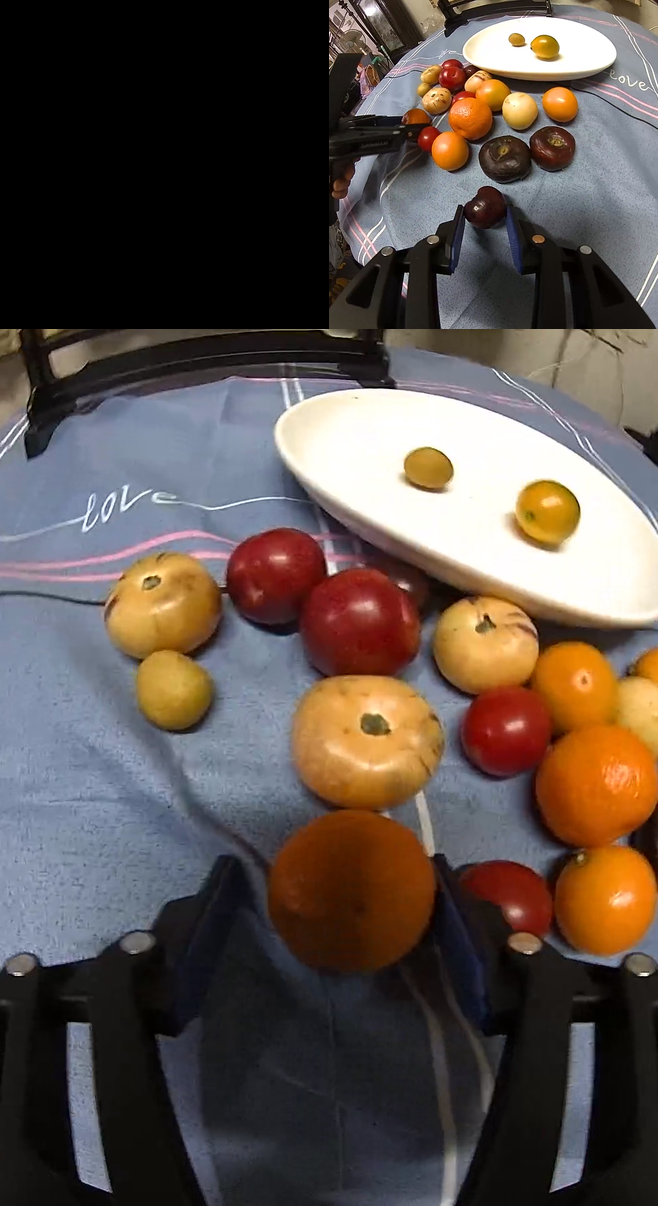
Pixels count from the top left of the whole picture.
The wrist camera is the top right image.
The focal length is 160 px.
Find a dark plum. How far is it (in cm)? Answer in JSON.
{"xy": [486, 207], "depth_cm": 10.8}
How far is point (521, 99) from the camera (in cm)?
13.7
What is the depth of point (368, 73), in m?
1.24
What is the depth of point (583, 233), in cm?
10.2
